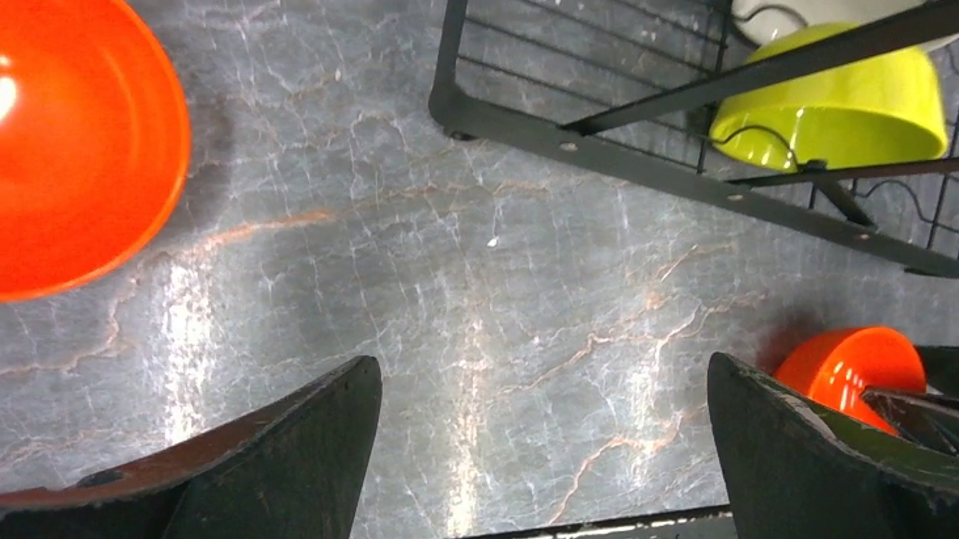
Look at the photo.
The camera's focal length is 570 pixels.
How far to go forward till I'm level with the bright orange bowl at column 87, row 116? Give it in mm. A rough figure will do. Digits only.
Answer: 98
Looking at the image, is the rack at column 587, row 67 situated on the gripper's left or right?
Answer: right
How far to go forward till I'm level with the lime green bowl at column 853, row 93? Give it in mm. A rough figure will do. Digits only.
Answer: 142
